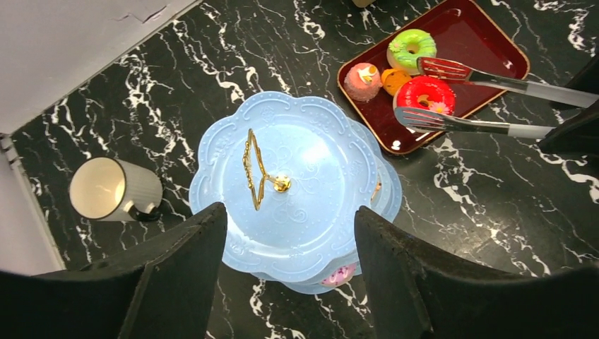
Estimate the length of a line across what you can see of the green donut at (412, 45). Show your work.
True span ~ 6.2 cm
Edge pixels: (394, 58), (431, 36)
Apparent span = sqrt((431 - 394)**2 + (58 - 36)**2) = 43 px
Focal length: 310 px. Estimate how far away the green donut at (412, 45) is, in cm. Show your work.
Distance from the camera = focal length * true span / apparent span = 310 * 6.2 / 43 = 44.7 cm
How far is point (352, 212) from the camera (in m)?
0.24
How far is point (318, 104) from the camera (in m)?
0.25
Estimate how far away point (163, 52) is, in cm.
54.7
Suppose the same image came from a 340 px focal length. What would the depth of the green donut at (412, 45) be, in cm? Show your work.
Distance from the camera = focal length * true span / apparent span = 340 * 6.2 / 43 = 49.0 cm
